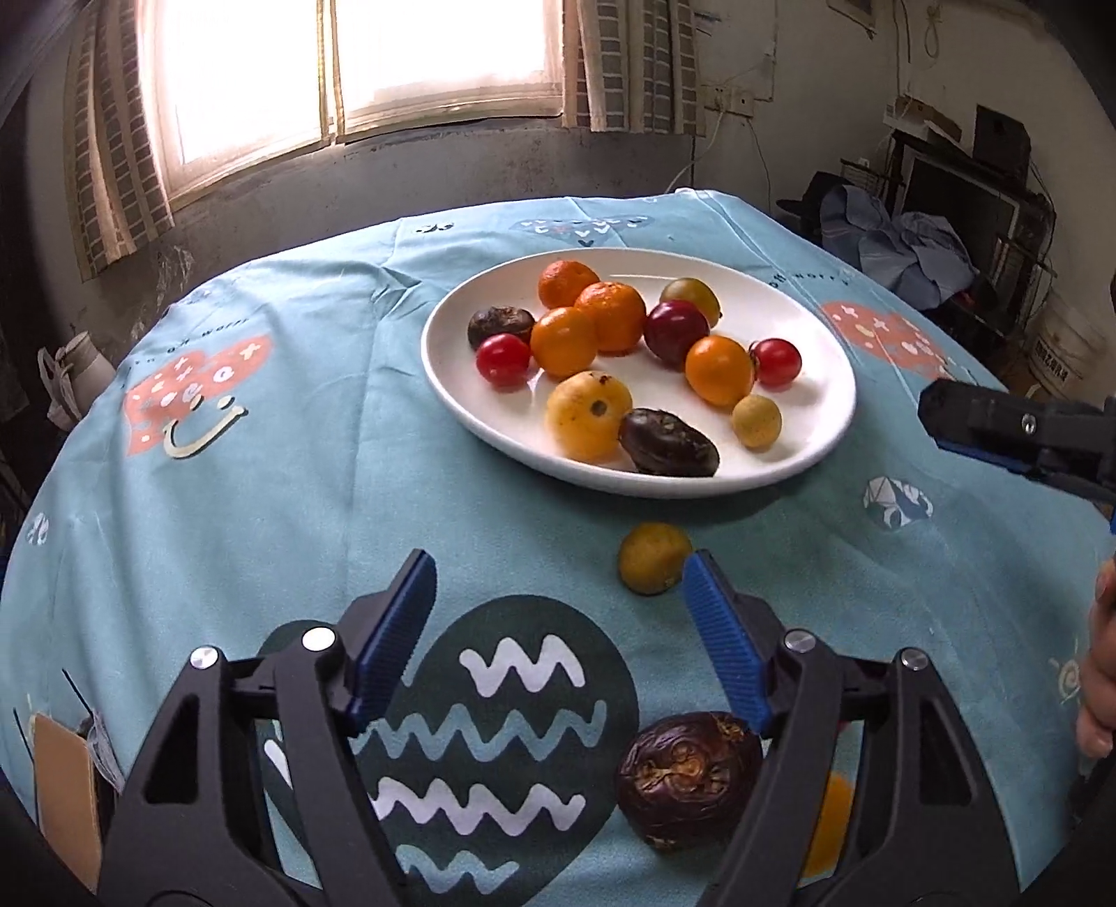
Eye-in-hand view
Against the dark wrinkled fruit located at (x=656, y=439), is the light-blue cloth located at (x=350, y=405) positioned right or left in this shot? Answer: left
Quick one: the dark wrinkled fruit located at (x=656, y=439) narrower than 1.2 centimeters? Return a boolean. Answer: false
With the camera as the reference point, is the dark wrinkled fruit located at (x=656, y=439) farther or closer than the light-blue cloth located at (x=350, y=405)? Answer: closer
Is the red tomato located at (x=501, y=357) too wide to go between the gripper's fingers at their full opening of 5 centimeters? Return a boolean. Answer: false
